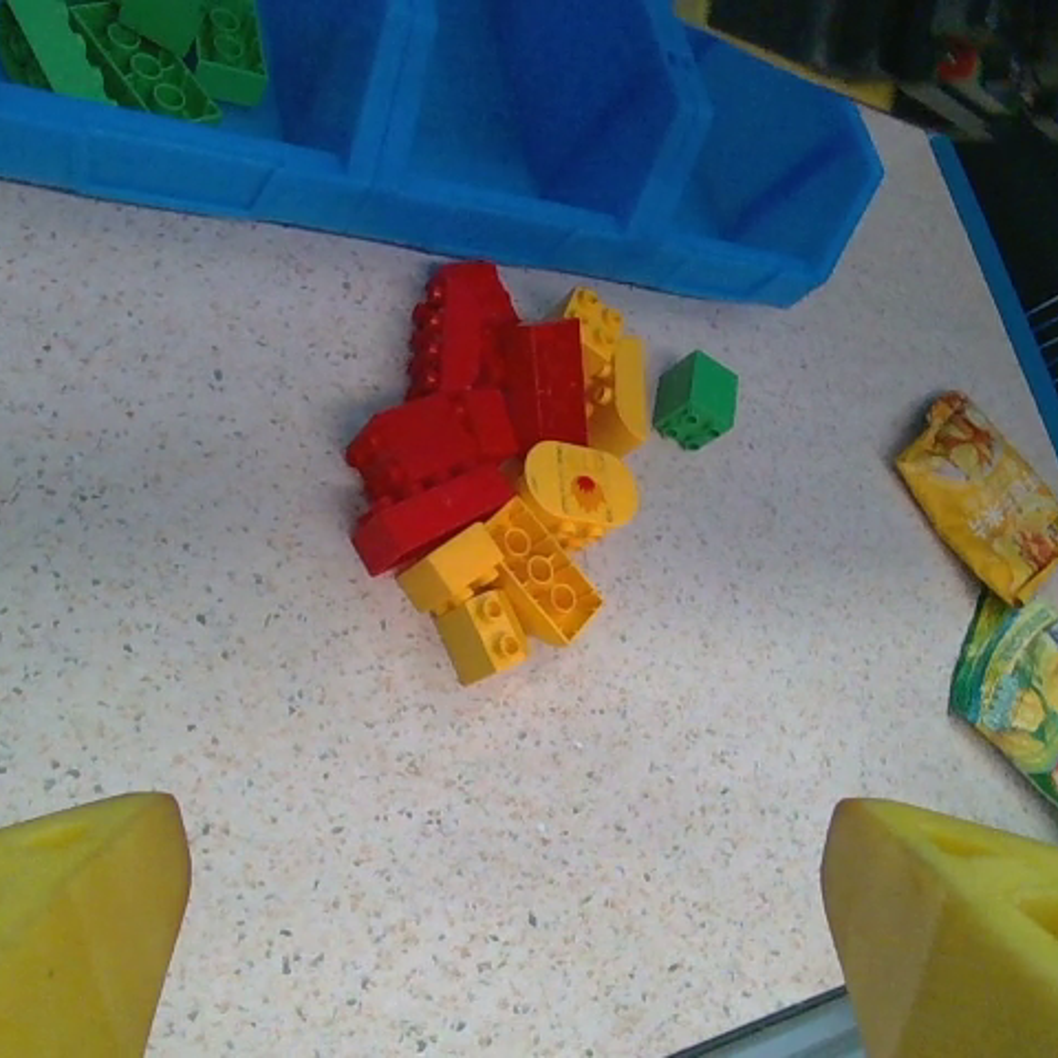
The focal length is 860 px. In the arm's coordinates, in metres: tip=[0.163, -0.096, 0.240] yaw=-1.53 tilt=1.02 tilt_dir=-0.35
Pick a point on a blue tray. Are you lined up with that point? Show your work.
Blue tray: pixel (514, 210)
Where the gripper would land if it went straight down: (130, 895)
Error right in the image ≈ 0.110 m
Error up in the image ≈ 0.300 m
Image right, in the arm's axes = (cos(yaw), sin(yaw)) = (cos(-1.53), sin(-1.53)) = (0.041, -0.999)
Image up, in the arm's axes = (-sin(yaw), cos(yaw)) = (0.999, 0.041)
Move = error right × image right + error up × image up = 0.110 × (0.041, -0.999) + 0.300 × (0.999, 0.041) = (0.304, -0.098) m
New position = tip + move = (0.163, -0.096) + (0.304, -0.098) = (0.467, -0.194) m
Distance to move = √(0.304² + (-0.098)²) = 0.319 m
Lined up (within 0.02 m)? 0.319 ≥ 0.02, so no
